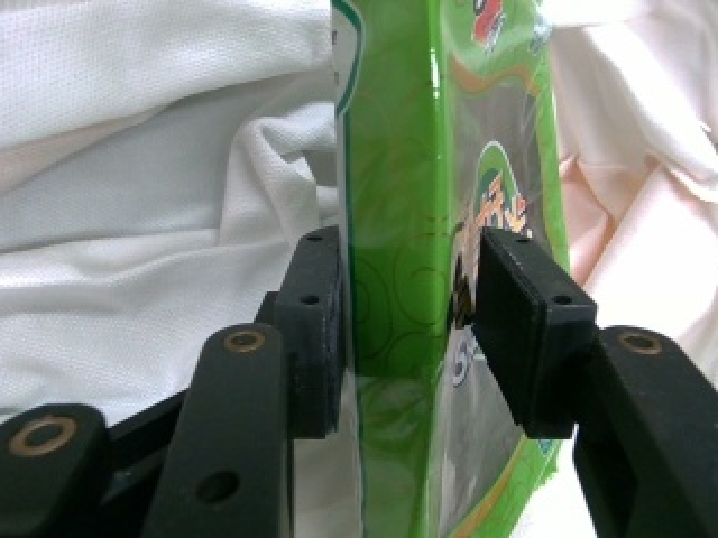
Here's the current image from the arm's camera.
**distance the white bag at pixel (75,225) and the point at (164,413)
In centimeters, please. Leave out the unit.**
8.1

**how far is the point at (694,175) from the green packet at pixel (434,169) in real life
In centimeters, please. Leave out the unit.**
13.9

**Which one's nearer, the point at (696,234) or the white bag at pixel (75,225)?**
white bag at pixel (75,225)

**Depth of the green packet at pixel (434,169) from the viewer, in centimeters? Leave out the unit.**
7.5

**what is distance of the point at (164,413) to the camera
In centimeters, please. Leave out the unit.**
7.1

**Which has more distance from the camera: the point at (169,126) or the point at (694,175)?**
point at (694,175)

**Depth-wise, which is further back, the point at (602,364) or the point at (613,299)?**
point at (613,299)

